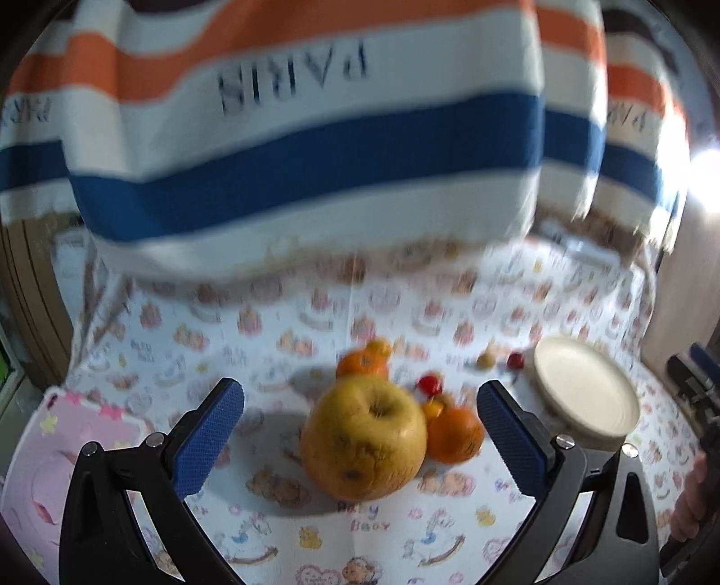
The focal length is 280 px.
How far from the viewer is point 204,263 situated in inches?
7.88

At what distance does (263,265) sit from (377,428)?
151 mm

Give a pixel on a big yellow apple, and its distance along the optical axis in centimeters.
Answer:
(363, 439), 14.1 centimeters

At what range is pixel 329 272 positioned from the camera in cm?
29.3

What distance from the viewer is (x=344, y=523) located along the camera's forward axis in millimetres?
147

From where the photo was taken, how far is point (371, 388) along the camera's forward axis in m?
0.176

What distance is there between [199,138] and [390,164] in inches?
6.16

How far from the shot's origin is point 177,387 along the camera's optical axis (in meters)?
0.246

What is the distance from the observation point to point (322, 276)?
295mm

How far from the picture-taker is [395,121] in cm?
17.8

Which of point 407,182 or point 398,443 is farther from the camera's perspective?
point 407,182

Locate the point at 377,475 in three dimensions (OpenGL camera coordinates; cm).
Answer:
(1.1, -10.1, -13.6)

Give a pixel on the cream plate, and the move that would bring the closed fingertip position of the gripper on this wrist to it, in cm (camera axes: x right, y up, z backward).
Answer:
(585, 392), offset (29.3, -8.3, -12.1)

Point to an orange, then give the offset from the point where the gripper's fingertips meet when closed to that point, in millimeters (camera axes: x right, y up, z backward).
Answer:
[455, 434], offset (72, -66, -49)

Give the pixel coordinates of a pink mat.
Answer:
(68, 450)

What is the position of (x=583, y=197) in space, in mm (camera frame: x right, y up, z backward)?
(244, 111, -209)

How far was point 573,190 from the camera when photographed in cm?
20.5

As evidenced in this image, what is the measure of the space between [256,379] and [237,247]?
136mm

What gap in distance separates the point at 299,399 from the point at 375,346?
0.099 meters

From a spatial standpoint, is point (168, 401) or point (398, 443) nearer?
point (398, 443)

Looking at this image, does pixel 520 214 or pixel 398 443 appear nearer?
pixel 398 443
